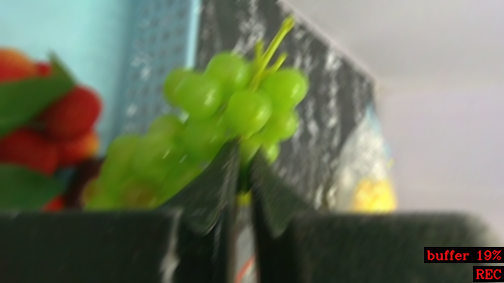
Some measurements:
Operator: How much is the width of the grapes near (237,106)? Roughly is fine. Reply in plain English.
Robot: About 19 mm, judging by the image.
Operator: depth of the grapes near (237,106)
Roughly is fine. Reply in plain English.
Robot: Around 140 mm.
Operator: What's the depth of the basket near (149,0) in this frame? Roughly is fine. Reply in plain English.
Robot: It's roughly 297 mm from the lens.
